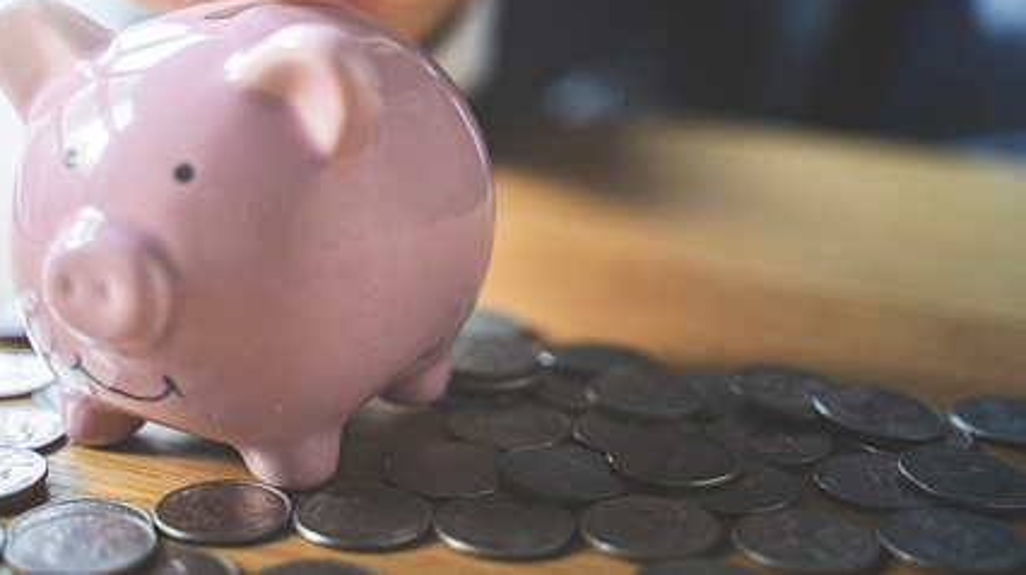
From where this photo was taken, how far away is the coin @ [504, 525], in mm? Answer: 307 mm
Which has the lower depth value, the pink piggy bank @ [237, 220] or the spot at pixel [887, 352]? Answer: The pink piggy bank @ [237, 220]
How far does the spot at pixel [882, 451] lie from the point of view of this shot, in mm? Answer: 350 mm
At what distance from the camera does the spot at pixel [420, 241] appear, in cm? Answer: 31.7 cm
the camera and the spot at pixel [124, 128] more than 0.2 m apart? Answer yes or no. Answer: Yes
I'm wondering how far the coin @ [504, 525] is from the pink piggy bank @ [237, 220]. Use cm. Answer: 7.0 cm
